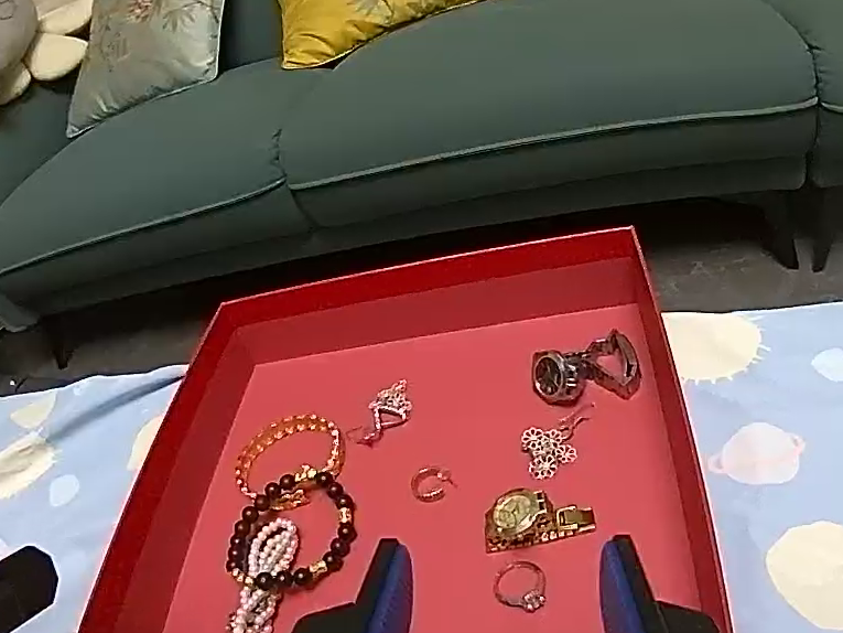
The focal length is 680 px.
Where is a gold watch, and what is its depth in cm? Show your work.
Position in the image: (523, 519)
Edges: (485, 523), (579, 506)
Size in pixels = sqrt((579 - 485)^2 + (523 - 506)^2) = 96 px
True size: about 3.9 cm
Depth = focal length * true size / size in pixels = 680 * 3.9 / 96 = 27.6 cm
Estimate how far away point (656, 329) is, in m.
0.30
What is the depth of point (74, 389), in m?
0.43
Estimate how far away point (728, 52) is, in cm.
73.0
